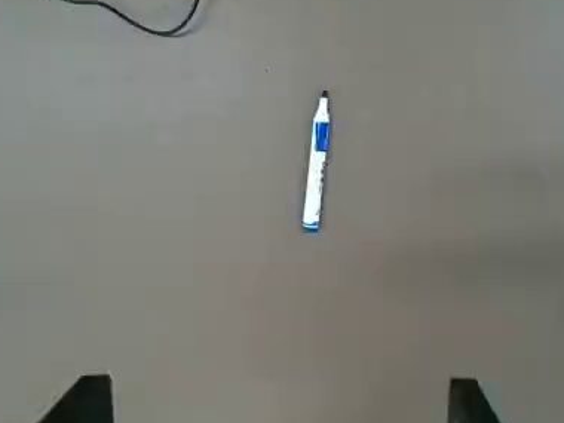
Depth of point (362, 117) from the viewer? 556 mm
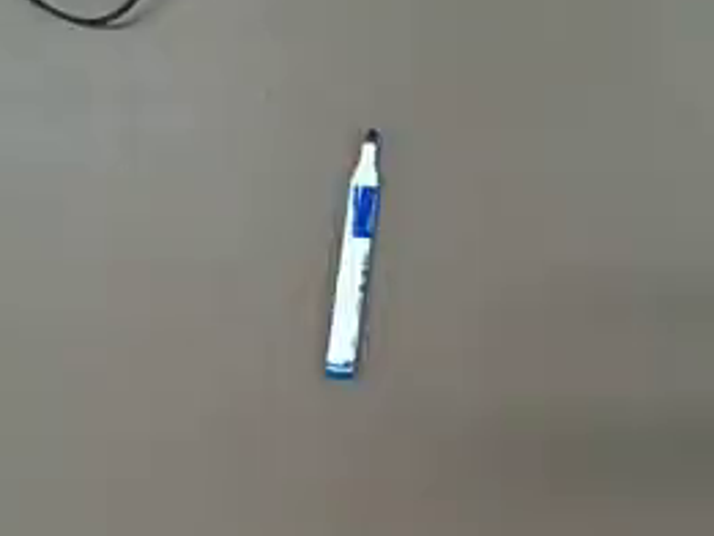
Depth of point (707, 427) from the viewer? 599 mm
